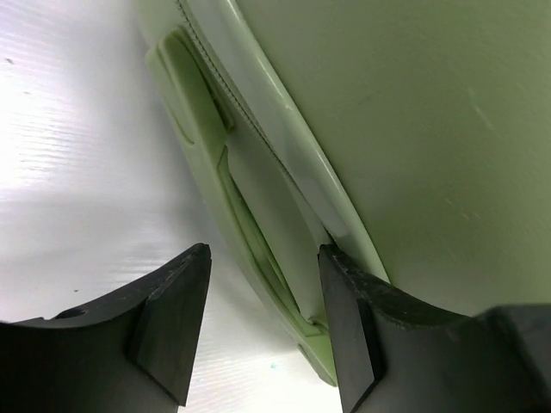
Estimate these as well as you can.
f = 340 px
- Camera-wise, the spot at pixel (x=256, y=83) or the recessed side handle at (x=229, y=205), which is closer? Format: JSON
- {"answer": "spot at pixel (x=256, y=83)"}
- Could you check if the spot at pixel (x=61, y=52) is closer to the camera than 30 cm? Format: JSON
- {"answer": true}
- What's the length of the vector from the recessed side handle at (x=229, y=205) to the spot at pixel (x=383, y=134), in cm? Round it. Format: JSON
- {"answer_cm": 9}
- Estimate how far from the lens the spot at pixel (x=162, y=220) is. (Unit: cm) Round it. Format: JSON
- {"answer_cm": 21}
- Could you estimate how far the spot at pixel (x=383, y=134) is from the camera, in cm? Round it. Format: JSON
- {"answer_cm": 9}
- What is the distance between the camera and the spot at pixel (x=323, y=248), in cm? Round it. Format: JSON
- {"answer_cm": 13}
